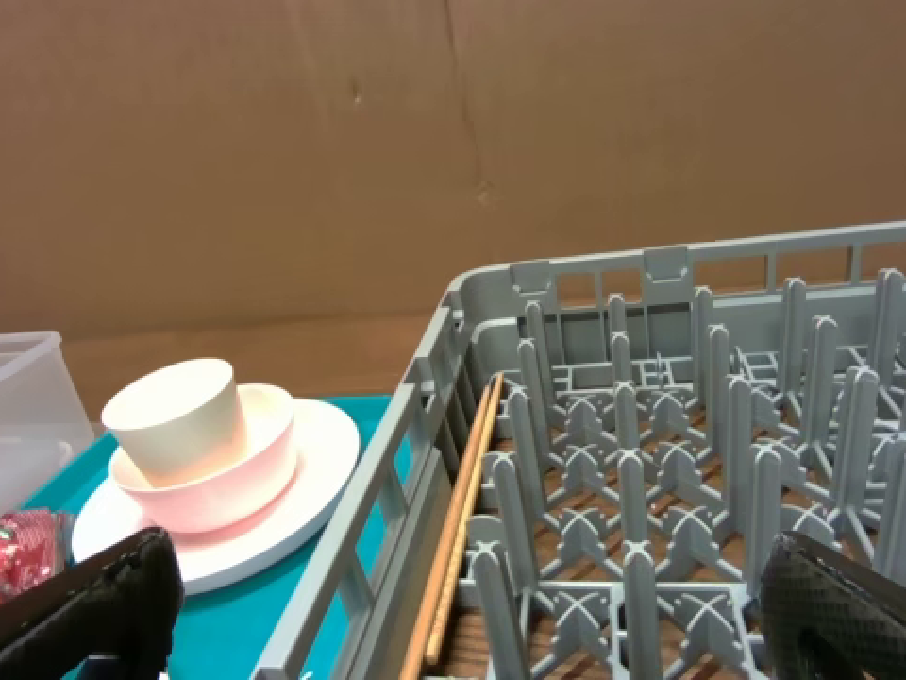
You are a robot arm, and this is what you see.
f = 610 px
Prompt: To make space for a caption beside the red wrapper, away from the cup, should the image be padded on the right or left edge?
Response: left

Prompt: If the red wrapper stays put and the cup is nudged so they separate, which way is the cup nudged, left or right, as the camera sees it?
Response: right

